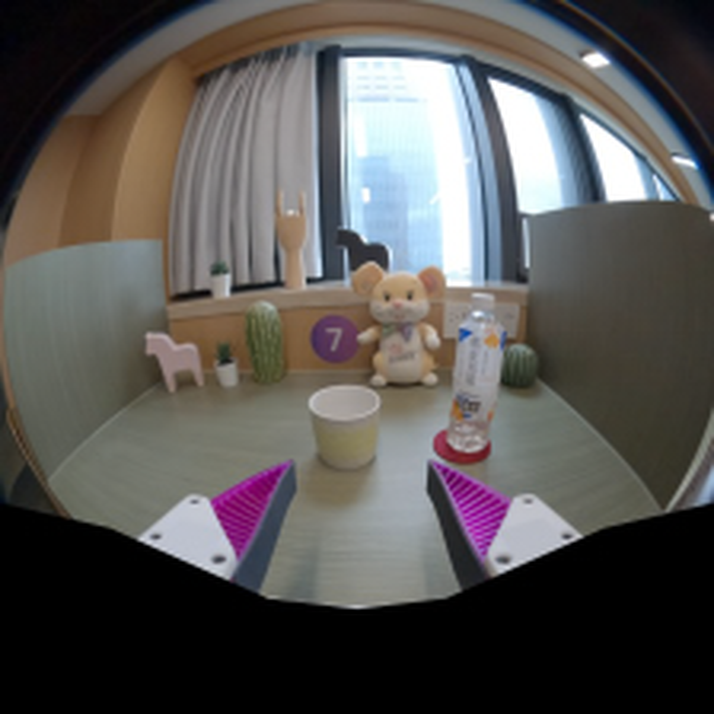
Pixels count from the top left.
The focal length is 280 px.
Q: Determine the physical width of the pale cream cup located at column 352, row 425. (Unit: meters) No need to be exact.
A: 0.08 meters
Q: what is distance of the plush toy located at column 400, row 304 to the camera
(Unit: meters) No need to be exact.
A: 0.52 meters
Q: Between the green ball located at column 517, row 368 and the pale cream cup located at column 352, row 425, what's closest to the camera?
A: the pale cream cup
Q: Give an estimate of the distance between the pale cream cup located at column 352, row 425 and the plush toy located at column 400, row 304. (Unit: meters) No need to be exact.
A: 0.29 meters
